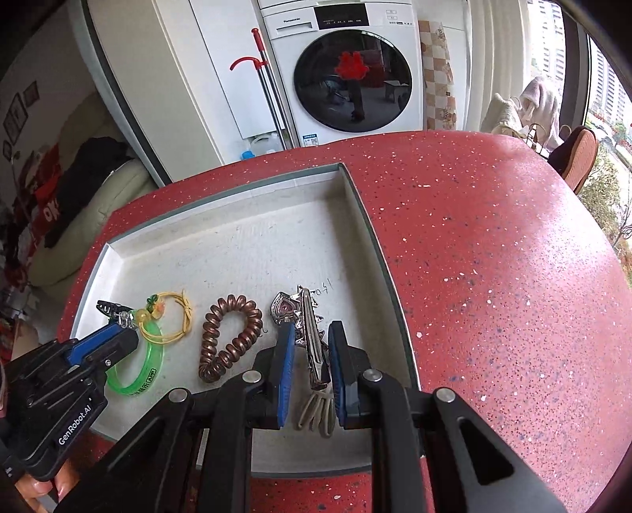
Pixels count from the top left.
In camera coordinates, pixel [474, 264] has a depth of six inches.
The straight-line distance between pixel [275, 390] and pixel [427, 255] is six inches.
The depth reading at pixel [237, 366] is six inches.
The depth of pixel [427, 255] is six inches.
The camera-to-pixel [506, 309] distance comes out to five inches.
